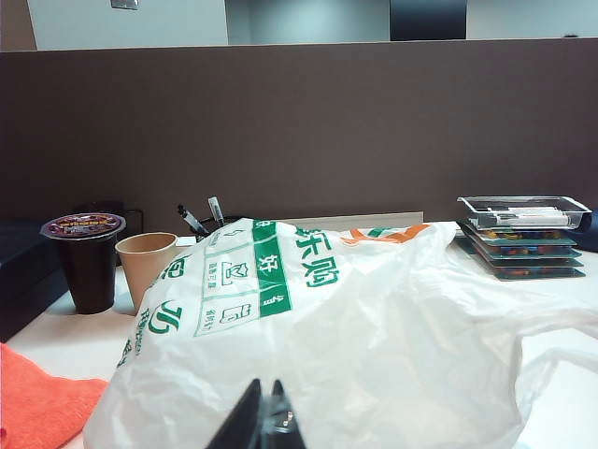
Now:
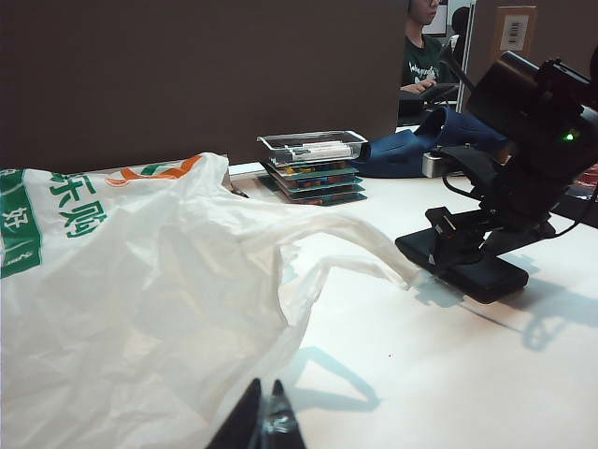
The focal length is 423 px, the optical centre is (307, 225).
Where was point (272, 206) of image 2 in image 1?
[510, 289]
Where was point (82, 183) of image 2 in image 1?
[321, 240]
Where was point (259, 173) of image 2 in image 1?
[453, 232]
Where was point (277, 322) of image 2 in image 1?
[508, 416]
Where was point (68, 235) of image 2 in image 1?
[307, 284]
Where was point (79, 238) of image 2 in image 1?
[317, 290]
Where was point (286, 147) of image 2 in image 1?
[489, 210]
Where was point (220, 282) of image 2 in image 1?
[446, 358]
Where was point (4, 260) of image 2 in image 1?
[260, 299]
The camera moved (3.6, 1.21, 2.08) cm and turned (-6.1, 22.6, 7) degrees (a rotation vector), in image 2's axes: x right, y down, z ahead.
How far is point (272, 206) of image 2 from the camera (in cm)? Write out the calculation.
Match in image 1: (510, 289)
Lens distortion: small
Corrected for the turn = (510, 289) rotated by (6.1, -22.6, -7) degrees = (332, 226)
Disparity in x = 332 - 272 = 60 px
Pixels from centre = 332 - 307 = 25 px
Depth = (focal length * move right - pixels from centre * move ahead) / disparity = (423 * 3.6 - 25 * 2.08) / 60 = (1522.8 - 52) / 60 = 1470.8 / 60 = 24.5 cm
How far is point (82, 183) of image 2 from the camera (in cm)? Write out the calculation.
Match in image 1: (321, 240)
Lens distortion: small
Corrected for the turn = (321, 240) rotated by (6.1, -22.6, -7) degrees = (146, 203)
Disparity in x = 146 - 82 = 64 px
Pixels from centre = 146 - 307 = -161 px
Depth = (focal length * move right - pixels from centre * move ahead) / disparity = (423 * 3.6 - (-161) * 2.08) / 64 = (1522.8 - (-334.88)) / 64 = 1857.68 / 64 = 29.0 cm
